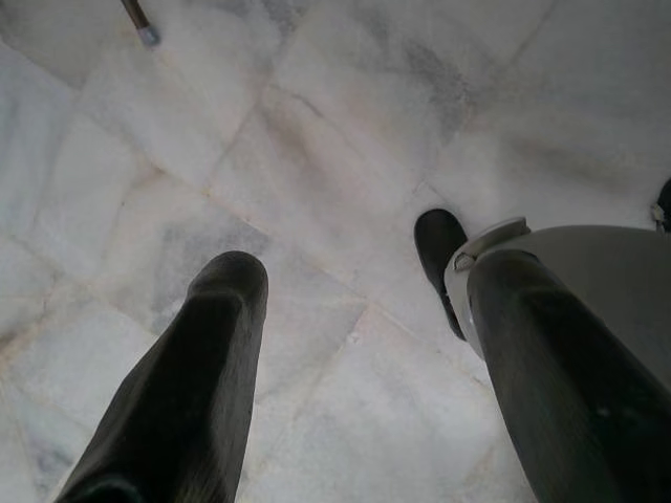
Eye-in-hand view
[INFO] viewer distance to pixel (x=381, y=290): 60.8 centimeters
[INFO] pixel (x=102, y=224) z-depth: 67.2 centimeters
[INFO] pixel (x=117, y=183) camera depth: 66.1 centimeters
